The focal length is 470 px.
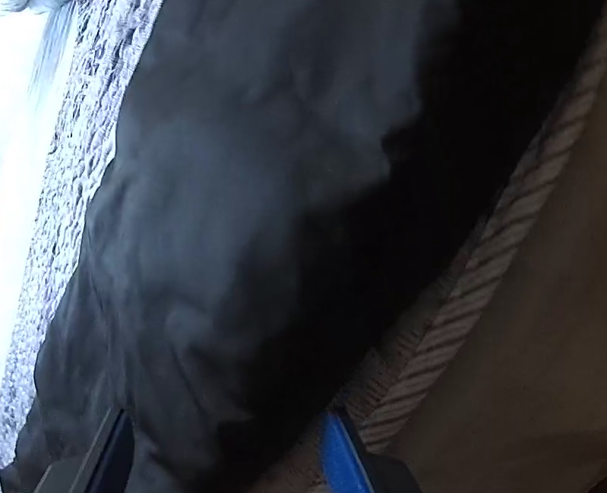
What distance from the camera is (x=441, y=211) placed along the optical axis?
10.1 centimetres

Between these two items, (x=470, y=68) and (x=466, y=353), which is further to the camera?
(x=466, y=353)

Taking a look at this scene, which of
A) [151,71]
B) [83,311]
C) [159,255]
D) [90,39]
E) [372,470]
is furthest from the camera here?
[90,39]

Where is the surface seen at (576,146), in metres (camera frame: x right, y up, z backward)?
(0.068, 0.026, -0.099)

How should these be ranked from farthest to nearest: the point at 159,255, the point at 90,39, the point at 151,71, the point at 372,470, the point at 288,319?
1. the point at 90,39
2. the point at 151,71
3. the point at 159,255
4. the point at 288,319
5. the point at 372,470

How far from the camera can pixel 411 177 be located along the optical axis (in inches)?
3.77

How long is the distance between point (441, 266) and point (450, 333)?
1.9 centimetres

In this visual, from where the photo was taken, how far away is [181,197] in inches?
5.92

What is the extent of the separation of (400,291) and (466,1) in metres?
0.069

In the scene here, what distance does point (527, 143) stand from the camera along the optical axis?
10.1 cm

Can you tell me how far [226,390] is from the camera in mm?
123

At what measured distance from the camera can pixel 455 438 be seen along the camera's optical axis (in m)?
0.127

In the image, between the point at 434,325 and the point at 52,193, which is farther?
the point at 52,193

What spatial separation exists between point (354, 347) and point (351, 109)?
0.058 metres

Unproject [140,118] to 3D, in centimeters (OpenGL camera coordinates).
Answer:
(-7.2, 6.1, -19.9)

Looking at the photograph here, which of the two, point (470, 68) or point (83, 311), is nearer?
point (470, 68)

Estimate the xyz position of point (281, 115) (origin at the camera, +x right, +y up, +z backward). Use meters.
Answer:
(-0.005, 0.034, -0.120)

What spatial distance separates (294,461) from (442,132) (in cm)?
10.5

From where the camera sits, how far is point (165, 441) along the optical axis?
0.462 feet

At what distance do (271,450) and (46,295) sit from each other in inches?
18.89

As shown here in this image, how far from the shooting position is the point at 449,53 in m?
0.090

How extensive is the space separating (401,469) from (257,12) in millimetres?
136

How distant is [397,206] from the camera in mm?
98
